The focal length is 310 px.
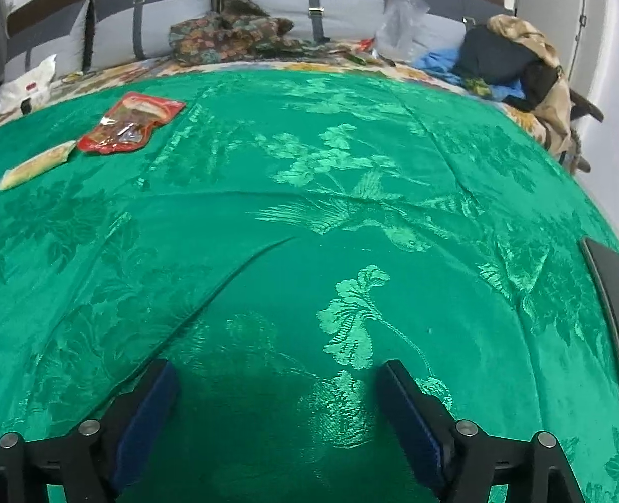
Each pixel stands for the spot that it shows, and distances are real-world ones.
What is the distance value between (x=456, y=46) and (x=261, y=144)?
1.16m

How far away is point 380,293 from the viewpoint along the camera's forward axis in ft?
0.48

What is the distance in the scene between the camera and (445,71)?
34.61 inches

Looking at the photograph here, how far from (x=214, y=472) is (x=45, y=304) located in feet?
0.42

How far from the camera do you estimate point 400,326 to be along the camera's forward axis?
134 mm

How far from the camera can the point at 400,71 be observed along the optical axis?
2.681 ft

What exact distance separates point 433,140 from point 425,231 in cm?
15.4

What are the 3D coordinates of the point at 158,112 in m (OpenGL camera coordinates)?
(-0.155, 0.153, -0.278)

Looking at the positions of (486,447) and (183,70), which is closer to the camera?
(486,447)

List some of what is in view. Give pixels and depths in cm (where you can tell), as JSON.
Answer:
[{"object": "green bedspread", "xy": [328, 201], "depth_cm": 19.2}, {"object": "pale packet", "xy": [34, 166], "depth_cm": 20.5}, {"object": "red snack pouch", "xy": [130, 123], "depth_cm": 25.4}, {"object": "cushions", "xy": [328, 10]}]

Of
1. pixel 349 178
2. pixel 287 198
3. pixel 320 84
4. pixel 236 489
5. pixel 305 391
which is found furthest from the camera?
pixel 320 84

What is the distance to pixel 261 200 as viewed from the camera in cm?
18.8

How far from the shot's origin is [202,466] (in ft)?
0.28

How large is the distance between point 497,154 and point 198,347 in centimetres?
34.3

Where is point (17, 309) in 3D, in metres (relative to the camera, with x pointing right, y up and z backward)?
(-0.167, -0.028, -0.116)

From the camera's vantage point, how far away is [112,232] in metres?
0.16

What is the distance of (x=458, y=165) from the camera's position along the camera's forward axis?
0.823 ft
